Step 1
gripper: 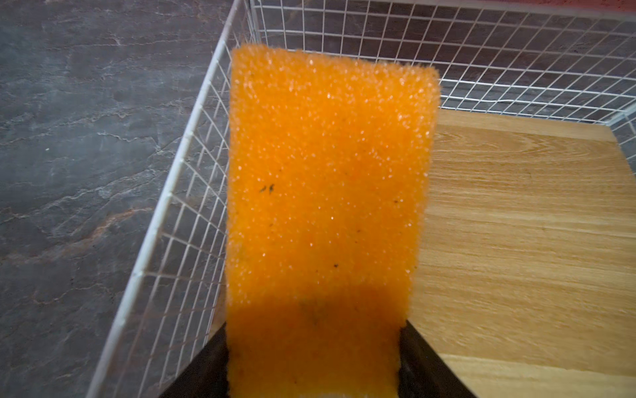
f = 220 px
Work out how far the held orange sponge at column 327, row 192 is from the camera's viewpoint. Roughly 2.9 inches.
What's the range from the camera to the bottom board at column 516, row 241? Roughly 5.8 inches.
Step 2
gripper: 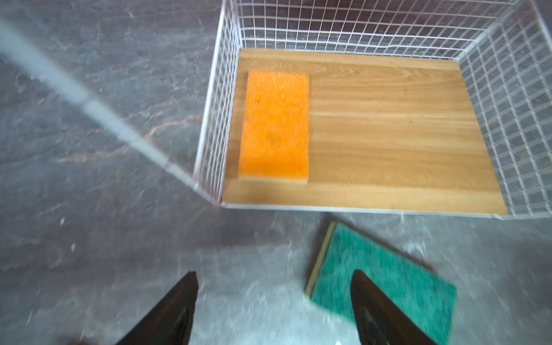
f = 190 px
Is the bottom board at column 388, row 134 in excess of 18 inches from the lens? No.
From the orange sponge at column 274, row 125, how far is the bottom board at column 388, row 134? Roughly 5.2 inches.
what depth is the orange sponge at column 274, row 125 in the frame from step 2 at Roughly 7.8 inches.
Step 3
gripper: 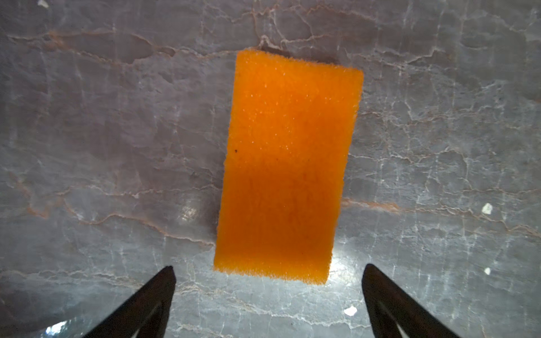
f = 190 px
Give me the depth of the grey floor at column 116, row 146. Roughly 4.7 inches.
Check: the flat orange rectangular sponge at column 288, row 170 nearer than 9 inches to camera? Yes.
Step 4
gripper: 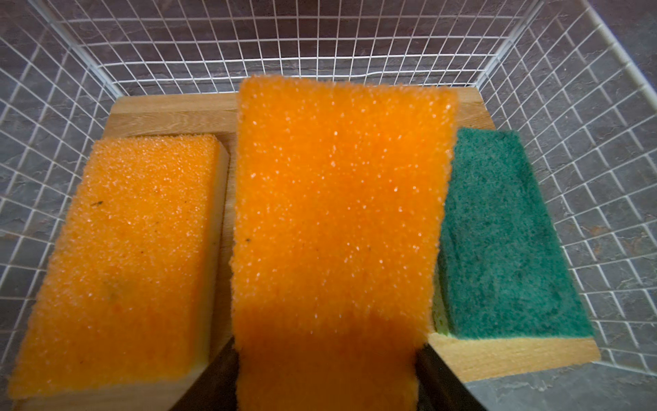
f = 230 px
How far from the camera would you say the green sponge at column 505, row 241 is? Roughly 4.9 inches.
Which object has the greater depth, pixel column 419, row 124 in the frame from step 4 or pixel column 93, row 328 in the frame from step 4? Pixel column 93, row 328 in the frame from step 4.
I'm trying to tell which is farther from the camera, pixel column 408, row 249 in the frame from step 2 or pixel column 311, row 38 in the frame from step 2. Pixel column 311, row 38 in the frame from step 2.
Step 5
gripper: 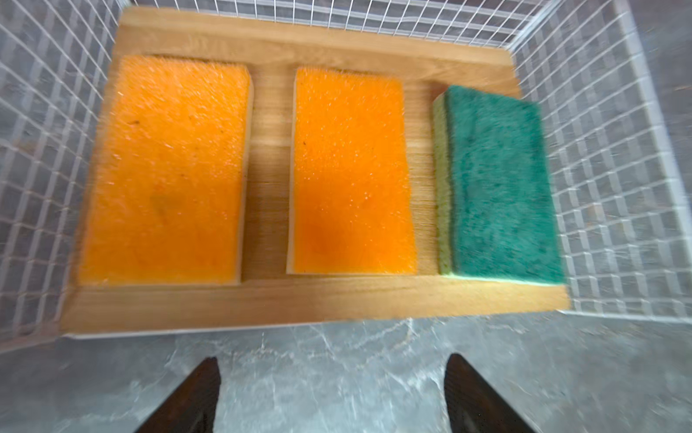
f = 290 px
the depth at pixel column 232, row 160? Roughly 6.1 inches.
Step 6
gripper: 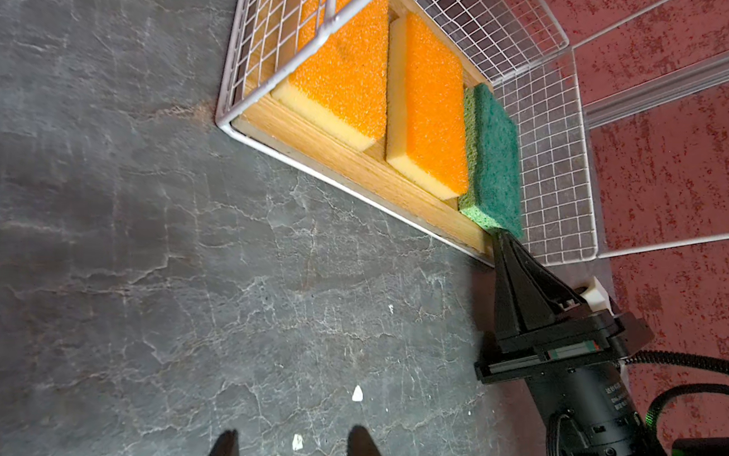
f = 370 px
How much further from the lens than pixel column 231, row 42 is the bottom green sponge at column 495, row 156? Roughly 6.2 inches.
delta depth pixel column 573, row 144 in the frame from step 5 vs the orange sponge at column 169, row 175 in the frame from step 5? Roughly 2.1 inches.
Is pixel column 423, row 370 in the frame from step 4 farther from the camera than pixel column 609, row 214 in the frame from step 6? No.
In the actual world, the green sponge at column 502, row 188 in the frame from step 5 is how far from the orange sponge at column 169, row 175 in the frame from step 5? Roughly 7.5 inches.
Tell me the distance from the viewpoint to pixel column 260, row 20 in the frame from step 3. Roughly 4.5 inches.
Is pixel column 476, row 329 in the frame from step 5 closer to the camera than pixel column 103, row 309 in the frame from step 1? No.
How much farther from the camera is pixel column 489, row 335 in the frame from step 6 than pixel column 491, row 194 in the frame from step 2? 6.1 inches.
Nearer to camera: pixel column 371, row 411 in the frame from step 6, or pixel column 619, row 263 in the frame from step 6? Pixel column 371, row 411 in the frame from step 6.
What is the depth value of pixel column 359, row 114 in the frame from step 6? Roughly 8.5 inches.
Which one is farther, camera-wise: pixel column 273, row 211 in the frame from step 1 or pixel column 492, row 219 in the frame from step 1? Pixel column 492, row 219 in the frame from step 1.
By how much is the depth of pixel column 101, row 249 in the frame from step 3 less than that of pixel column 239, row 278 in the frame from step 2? 2.3 inches.
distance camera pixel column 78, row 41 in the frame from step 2 Roughly 10.5 inches.
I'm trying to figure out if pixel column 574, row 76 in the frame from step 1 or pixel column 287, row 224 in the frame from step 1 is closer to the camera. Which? Pixel column 287, row 224 in the frame from step 1.
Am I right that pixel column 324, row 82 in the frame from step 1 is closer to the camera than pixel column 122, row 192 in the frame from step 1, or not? Yes.
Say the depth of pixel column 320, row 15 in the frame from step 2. Roughly 8.7 inches.
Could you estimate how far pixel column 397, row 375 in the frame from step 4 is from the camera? Roughly 2.7 inches.
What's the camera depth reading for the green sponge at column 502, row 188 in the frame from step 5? Roughly 7.4 inches.
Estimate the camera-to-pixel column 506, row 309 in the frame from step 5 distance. Roughly 7.6 inches.
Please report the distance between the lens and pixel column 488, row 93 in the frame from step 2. Roughly 8.8 inches.
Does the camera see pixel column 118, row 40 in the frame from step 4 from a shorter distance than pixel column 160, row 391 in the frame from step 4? No.
